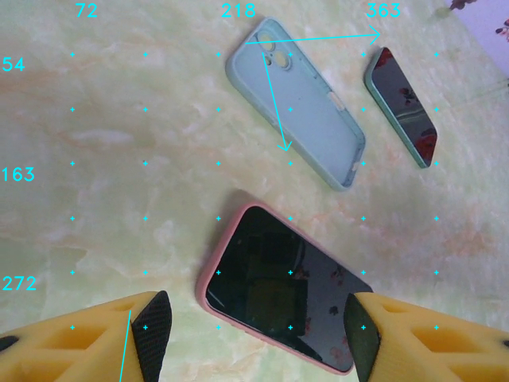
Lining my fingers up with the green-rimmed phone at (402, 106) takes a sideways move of 16.6 centimetres to the right.
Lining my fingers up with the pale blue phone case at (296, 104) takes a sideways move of 3.0 centimetres to the right.
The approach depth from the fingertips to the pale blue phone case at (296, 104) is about 19.7 centimetres.
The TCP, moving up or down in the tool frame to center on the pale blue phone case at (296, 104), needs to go 0.7 centimetres up.
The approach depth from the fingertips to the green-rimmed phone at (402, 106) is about 30.1 centimetres.
